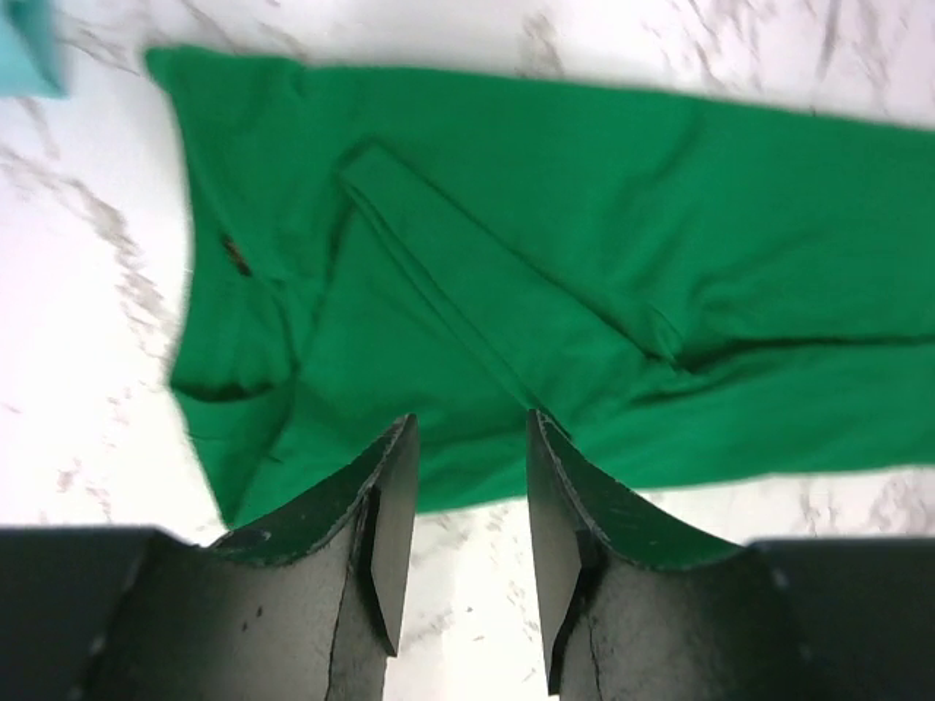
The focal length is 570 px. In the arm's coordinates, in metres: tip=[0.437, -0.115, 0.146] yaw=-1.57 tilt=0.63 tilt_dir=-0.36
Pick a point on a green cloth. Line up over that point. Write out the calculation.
Green cloth: at (690, 276)
Where the gripper would land: (405, 317)
Offset right in the picture ≈ 0.148 m
Offset up in the picture ≈ 0.013 m
Picture right, in the arm's axes = (cos(yaw), sin(yaw)) = (cos(-1.57), sin(-1.57)) = (0.001, -1.000)
Picture up, in the arm's axes = (-sin(yaw), cos(yaw)) = (1.000, 0.001)
Move = offset right · picture right + offset up · picture up = 0.148 · (0.001, -1.000) + 0.013 · (1.000, 0.001) = (0.013, -0.148) m
New position = tip + move = (0.437, -0.115) + (0.013, -0.148) = (0.450, -0.263) m
Distance to move = √(0.013² + (-0.148)²) = 0.149 m
Lined up to begin with (within 0.02 m)? 0.149 ≥ 0.02, so no
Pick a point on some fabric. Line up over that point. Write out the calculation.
Fabric: at (27, 37)
Where the gripper would land: (405, 317)
Offset right in the picture ≈ -0.128 m
Offset up in the picture ≈ 0.109 m
Picture right, in the arm's axes = (cos(yaw), sin(yaw)) = (cos(-1.57), sin(-1.57)) = (0.001, -1.000)
Picture up, in the arm's axes = (-sin(yaw), cos(yaw)) = (1.000, 0.001)
Move = offset right · picture right + offset up · picture up = -0.128 · (0.001, -1.000) + 0.109 · (1.000, 0.001) = (0.109, 0.128) m
New position = tip + move = (0.437, -0.115) + (0.109, 0.128) = (0.546, 0.013) m
Distance to move = √(0.109² + 0.128²) = 0.168 m
Lined up to begin with (within 0.02 m)? 0.168 ≥ 0.02, so no
